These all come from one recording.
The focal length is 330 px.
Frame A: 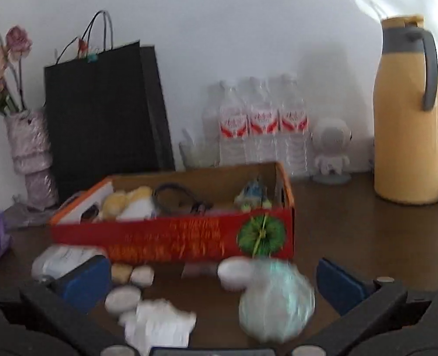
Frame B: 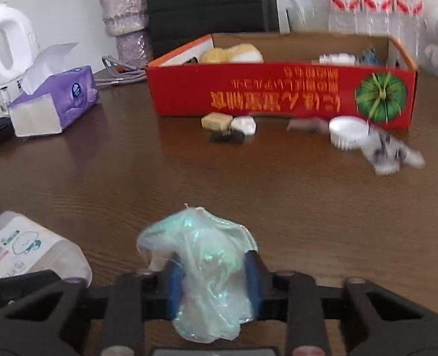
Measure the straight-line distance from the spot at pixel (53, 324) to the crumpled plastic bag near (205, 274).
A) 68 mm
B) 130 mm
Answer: A) 68 mm
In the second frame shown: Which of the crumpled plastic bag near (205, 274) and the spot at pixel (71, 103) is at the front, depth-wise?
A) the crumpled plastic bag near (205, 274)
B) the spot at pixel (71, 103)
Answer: A) the crumpled plastic bag near (205, 274)
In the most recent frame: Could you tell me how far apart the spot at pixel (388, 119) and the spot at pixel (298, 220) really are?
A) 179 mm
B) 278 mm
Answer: A) 179 mm
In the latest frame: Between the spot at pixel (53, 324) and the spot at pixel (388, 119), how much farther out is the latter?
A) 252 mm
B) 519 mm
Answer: A) 252 mm
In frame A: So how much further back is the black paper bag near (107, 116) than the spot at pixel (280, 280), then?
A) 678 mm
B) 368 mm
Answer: B) 368 mm
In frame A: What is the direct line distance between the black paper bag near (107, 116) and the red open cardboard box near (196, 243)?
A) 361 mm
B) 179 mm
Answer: A) 361 mm
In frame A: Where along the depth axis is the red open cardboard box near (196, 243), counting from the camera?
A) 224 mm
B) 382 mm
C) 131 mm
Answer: B) 382 mm
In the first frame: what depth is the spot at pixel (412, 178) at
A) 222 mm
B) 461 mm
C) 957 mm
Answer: B) 461 mm
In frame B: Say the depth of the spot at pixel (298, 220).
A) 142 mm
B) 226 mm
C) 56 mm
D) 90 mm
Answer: B) 226 mm
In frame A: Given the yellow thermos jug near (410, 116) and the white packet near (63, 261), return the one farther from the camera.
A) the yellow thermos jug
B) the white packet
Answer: A) the yellow thermos jug
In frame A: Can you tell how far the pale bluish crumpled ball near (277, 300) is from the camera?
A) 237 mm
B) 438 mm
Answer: A) 237 mm
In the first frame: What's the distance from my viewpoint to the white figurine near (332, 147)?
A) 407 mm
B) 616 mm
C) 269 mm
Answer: B) 616 mm
